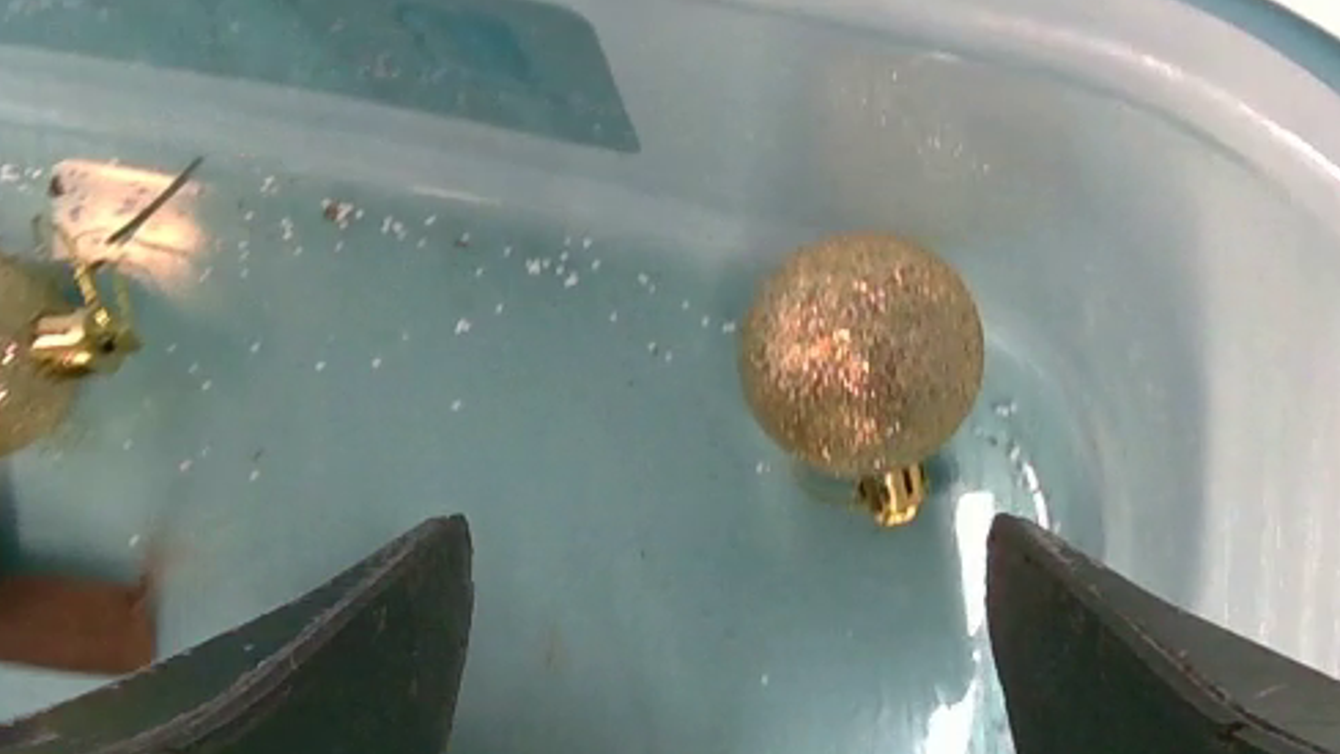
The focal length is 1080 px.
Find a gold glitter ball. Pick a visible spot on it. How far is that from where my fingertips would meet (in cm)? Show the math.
Where the fingertips would meet: at (724, 545), depth ≈ 14.9 cm
Gold glitter ball: at (861, 355), depth ≈ 15.6 cm
Ahead = object depth - fingertip depth = 15.6 - 14.9 = 0.7 cm
Right of the fingertips ≈ 2.0 cm
Down from the fingertips ≈ -2.7 cm
Straight-line distance = √(ahead² + right² + down²) = √(0.7² + 2.0² + (-2.7)²) = 3.4 cm
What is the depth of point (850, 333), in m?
0.157
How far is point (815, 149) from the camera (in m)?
0.144
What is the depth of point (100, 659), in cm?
19.1
